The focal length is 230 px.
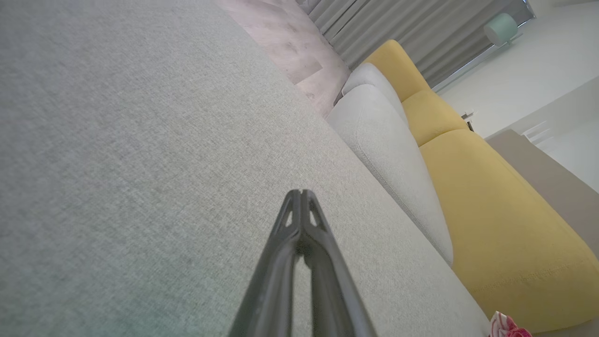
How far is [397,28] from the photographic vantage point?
2926mm

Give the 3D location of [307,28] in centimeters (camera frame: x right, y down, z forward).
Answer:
(9.8, -173.2, 260.7)

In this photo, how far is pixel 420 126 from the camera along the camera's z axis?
1.758m

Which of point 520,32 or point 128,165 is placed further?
point 520,32

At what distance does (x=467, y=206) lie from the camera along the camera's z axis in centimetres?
92.3

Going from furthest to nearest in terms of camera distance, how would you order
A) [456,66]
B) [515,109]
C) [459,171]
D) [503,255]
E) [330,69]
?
[456,66] → [330,69] → [515,109] → [459,171] → [503,255]

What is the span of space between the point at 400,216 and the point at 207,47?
379 mm

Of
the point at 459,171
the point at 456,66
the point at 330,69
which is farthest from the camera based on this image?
the point at 456,66

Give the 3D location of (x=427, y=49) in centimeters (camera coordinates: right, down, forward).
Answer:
(169.5, -170.2, 295.0)

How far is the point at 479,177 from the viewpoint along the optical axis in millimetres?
997

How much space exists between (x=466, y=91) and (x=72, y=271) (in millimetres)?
3118

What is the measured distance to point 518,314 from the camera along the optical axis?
658 millimetres

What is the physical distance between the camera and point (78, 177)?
10.4 centimetres

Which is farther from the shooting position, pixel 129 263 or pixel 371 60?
pixel 371 60

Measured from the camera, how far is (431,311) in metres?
0.277

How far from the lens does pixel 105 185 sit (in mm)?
110

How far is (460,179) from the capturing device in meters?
1.074

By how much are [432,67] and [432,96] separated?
1.317 meters

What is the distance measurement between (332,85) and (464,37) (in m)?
2.122

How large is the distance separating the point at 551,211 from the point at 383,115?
666 millimetres

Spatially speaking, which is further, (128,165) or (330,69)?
(330,69)

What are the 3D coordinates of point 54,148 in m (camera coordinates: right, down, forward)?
(-0.116, -0.014, 0.103)

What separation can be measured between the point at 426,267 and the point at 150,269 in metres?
0.362
